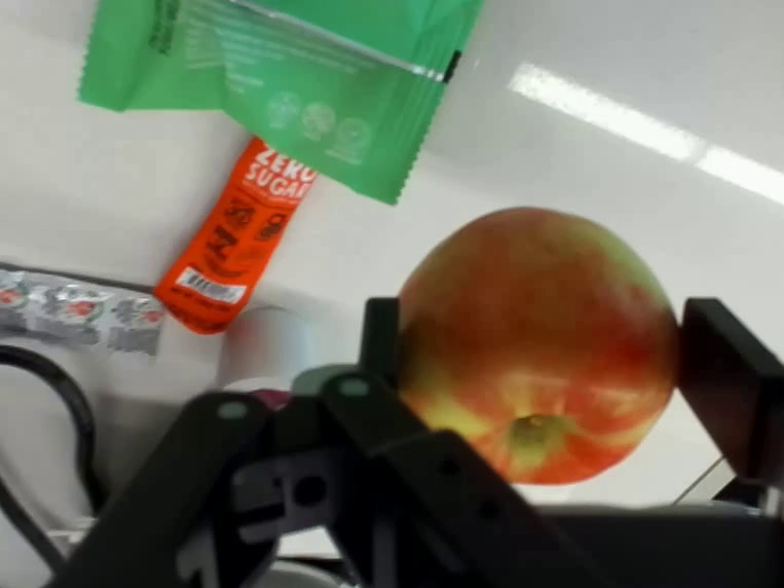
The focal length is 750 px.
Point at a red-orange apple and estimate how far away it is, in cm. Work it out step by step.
Pixel: (537, 335)
Opposite edges: (423, 260), (655, 423)
Size in the image = √((655 - 423)² + (423 - 260)²) = 284 px
True size ≈ 5.9 cm
Distance from the camera = focal length · true size / size in the image = 750 · 5.9 / 284 = 15.6 cm
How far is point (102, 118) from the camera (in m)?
0.237
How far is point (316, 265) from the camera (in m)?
0.283
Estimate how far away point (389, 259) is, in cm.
28.6
